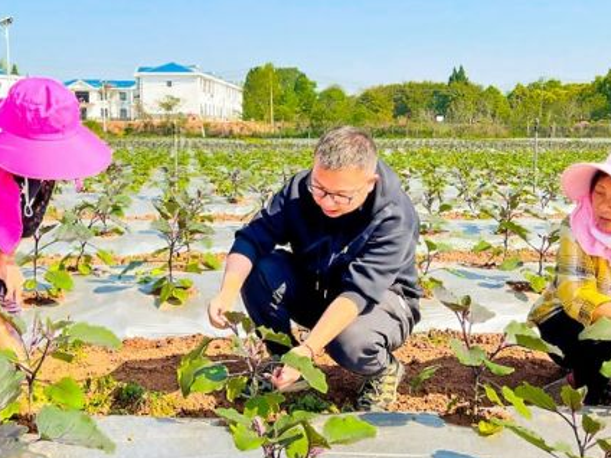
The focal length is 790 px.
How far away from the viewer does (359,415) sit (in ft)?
7.50

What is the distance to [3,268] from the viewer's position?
2497 millimetres

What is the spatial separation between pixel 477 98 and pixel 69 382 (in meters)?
59.8

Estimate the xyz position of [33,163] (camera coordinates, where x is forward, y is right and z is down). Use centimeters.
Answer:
(197, -69, -17)

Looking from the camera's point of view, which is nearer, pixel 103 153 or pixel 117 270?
pixel 103 153

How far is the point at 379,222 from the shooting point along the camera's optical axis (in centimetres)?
244

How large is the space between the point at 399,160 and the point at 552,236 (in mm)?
12092

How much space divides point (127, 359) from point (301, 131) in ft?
115

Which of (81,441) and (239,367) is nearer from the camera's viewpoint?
(81,441)

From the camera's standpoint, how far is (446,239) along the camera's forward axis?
613 centimetres

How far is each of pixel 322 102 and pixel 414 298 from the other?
52.4 m

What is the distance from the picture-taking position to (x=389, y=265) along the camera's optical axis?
2.41 metres

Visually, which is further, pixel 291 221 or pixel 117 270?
pixel 117 270

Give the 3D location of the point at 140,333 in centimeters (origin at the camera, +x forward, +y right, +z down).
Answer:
(358, -76, 48)

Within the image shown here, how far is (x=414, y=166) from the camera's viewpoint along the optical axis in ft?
48.2

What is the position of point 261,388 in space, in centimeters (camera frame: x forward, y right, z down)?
(243, -14, 49)

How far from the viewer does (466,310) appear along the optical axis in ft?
7.76

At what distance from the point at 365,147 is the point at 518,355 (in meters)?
1.52

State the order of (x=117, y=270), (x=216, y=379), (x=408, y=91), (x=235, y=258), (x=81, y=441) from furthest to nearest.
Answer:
(x=408, y=91)
(x=117, y=270)
(x=235, y=258)
(x=216, y=379)
(x=81, y=441)

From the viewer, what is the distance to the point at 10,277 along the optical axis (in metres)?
2.53

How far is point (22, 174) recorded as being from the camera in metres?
1.98

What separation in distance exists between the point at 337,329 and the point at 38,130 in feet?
3.21

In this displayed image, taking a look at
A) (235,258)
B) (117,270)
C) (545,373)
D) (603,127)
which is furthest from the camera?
(603,127)
